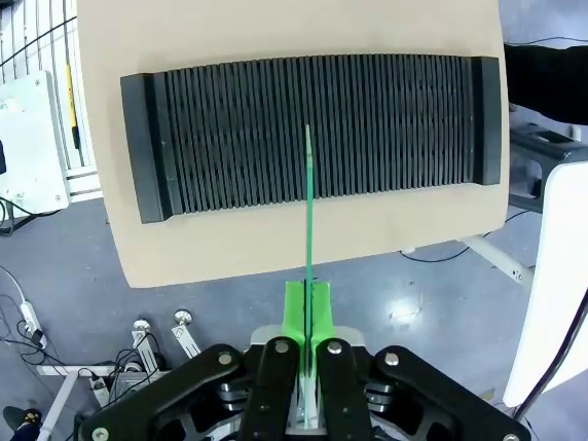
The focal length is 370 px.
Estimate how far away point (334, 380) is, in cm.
8.8
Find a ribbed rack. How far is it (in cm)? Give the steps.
Pixel: (230, 144)
Edge pixels: (305, 56), (322, 197)
Apparent size = √((322 − 305)² + (197 − 56)²) = 142 px
True size ≈ 17.7 cm
Distance = focal length × true size ÷ apparent size = 370 × 17.7 ÷ 142 = 46.1 cm
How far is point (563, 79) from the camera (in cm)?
82.9
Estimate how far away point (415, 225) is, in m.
0.519
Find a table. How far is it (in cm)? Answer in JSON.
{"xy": [282, 9], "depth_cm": 41.8}
